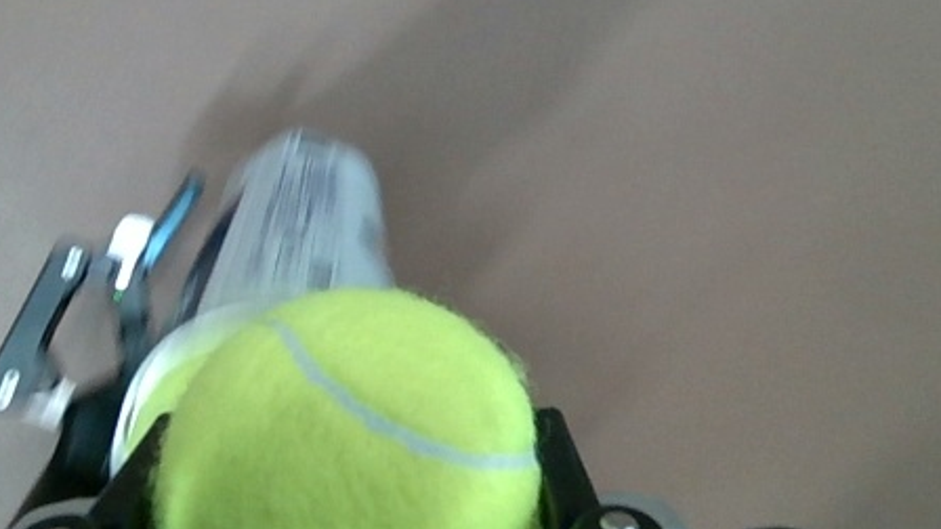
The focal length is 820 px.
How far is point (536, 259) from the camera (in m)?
0.423
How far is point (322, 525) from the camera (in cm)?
11.0
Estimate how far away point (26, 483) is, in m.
0.428
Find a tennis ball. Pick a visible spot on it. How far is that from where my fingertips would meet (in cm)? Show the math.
Where the fingertips would meet: at (358, 441), depth ≈ 16.4 cm
Tennis ball: at (349, 479), depth ≈ 11.4 cm
Forward = object depth − fingertip depth = 11.4 − 16.4 = -5.0 cm
Right of the fingertips ≈ 0.2 cm
Down from the fingertips ≈ -1.3 cm
Distance = √(forward² + right² + down²) = √((-5.0)² + 0.2² + (-1.3)²) = 5.2 cm
